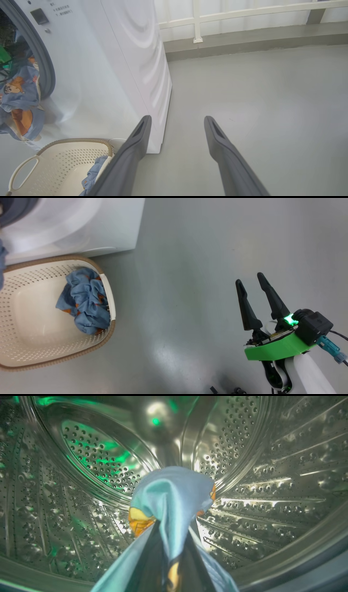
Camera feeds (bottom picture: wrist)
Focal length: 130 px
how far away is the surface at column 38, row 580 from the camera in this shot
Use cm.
13.1 centimeters

